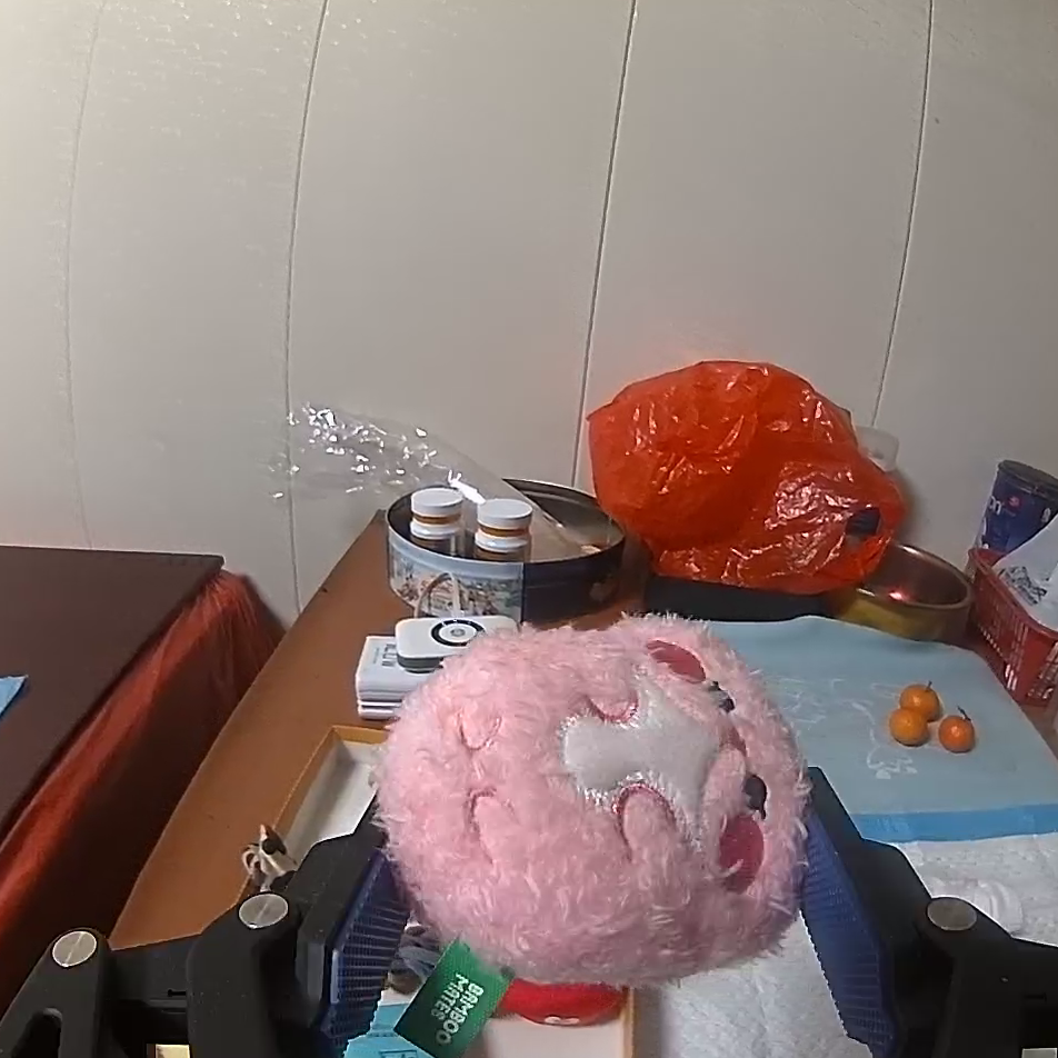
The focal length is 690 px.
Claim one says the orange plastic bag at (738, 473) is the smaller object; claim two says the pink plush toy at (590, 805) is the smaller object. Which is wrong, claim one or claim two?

claim one

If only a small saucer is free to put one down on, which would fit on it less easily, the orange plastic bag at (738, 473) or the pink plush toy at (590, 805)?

the orange plastic bag

